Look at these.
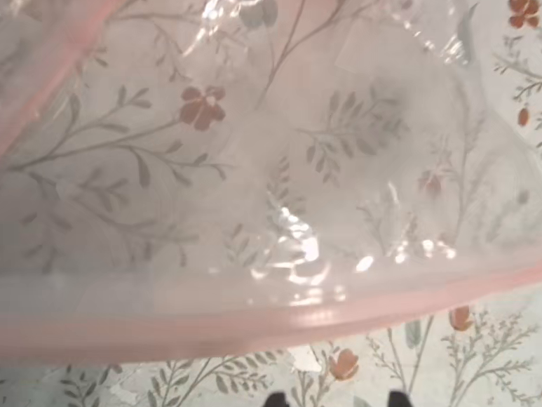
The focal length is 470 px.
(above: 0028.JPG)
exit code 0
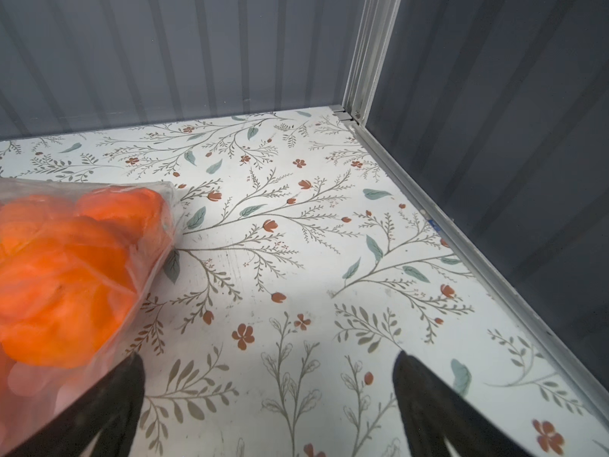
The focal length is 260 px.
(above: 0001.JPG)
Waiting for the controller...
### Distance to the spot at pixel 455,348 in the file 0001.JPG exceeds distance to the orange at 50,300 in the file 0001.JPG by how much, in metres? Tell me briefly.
I'd say 0.096 meters.

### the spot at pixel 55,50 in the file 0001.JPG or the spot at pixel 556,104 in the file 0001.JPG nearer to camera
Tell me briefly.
It's the spot at pixel 556,104 in the file 0001.JPG.

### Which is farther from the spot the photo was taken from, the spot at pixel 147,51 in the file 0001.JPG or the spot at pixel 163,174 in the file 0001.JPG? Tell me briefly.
The spot at pixel 147,51 in the file 0001.JPG.

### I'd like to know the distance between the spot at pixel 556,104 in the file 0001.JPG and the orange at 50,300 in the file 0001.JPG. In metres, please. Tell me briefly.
It comes to 0.380 meters.

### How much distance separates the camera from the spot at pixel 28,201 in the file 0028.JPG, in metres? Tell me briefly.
That's 0.187 meters.

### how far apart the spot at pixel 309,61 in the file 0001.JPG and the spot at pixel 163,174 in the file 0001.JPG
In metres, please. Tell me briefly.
It comes to 0.303 meters.

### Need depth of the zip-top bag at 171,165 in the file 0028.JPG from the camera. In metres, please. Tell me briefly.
About 0.194 meters from the camera.

